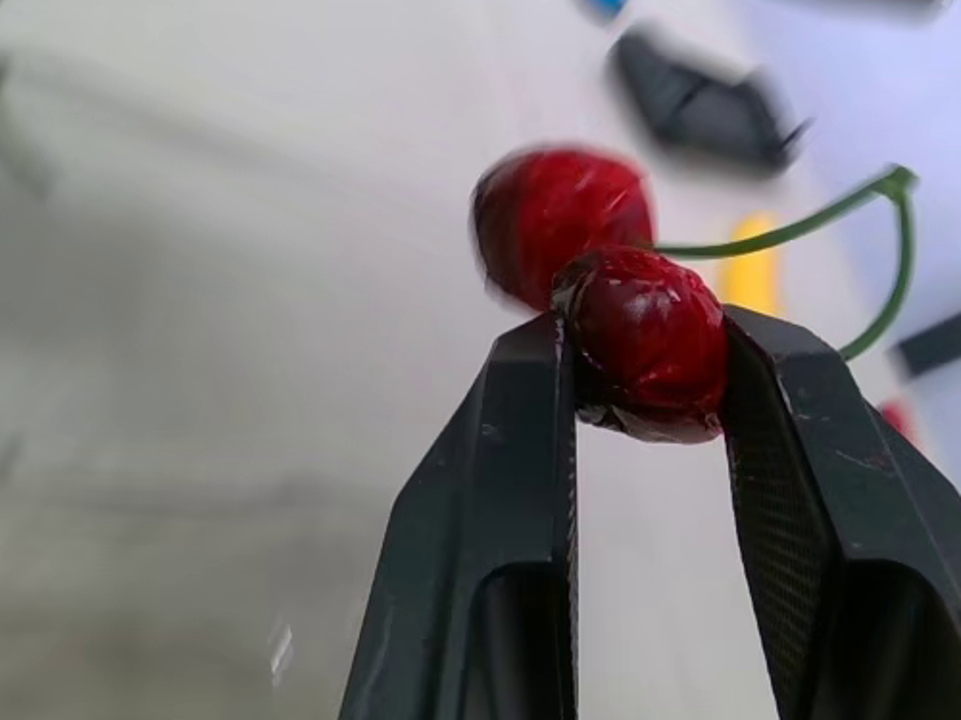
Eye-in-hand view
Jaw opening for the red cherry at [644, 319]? Around 1.8 cm across.
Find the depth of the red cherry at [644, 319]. I'd estimate 8.7 cm.
